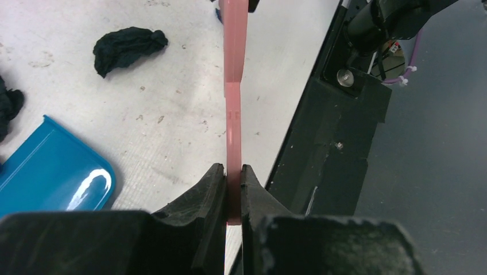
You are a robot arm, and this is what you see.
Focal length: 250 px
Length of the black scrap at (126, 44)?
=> 8.7 cm.
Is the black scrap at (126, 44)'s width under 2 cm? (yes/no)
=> No.
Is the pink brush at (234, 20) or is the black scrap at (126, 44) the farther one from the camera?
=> The black scrap.
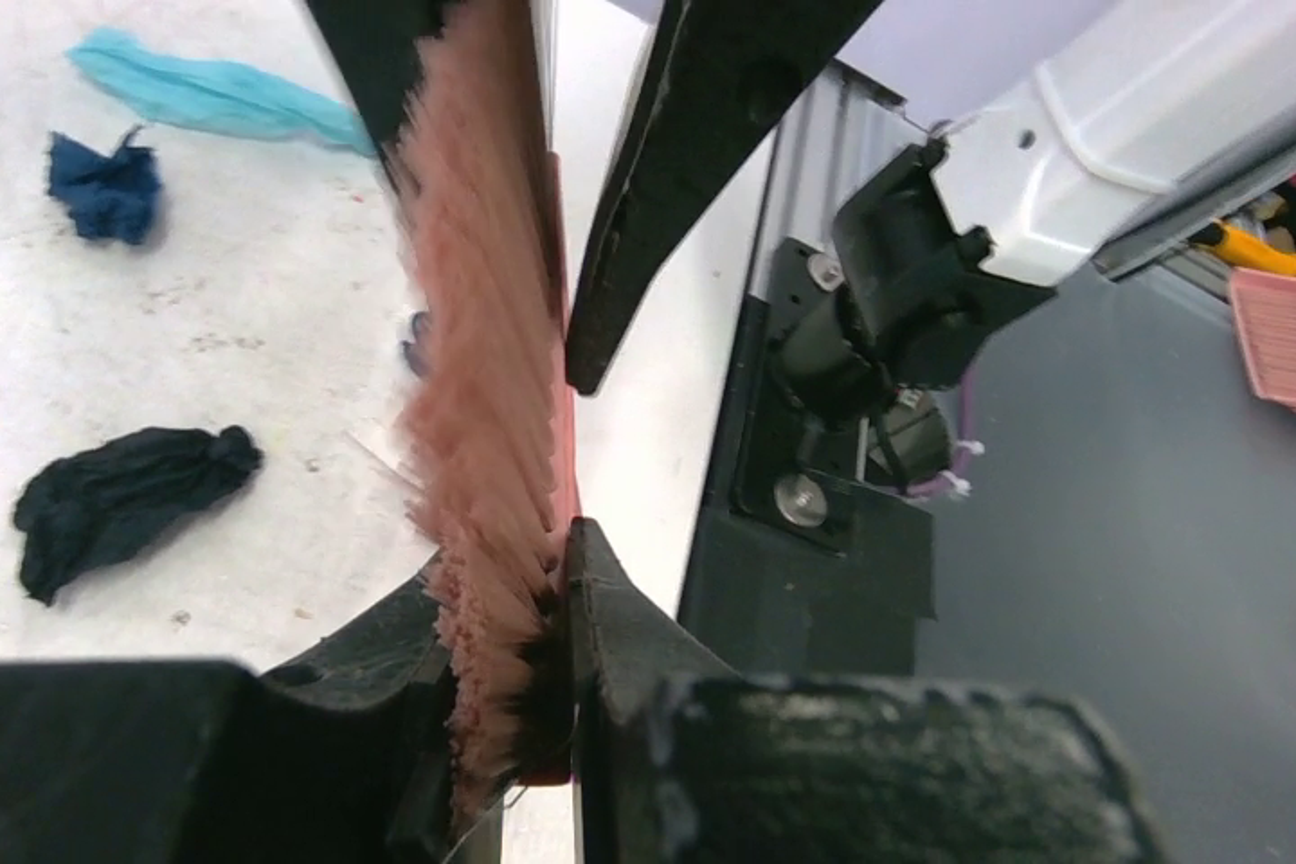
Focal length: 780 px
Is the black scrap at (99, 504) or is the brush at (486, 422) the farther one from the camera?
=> The black scrap.
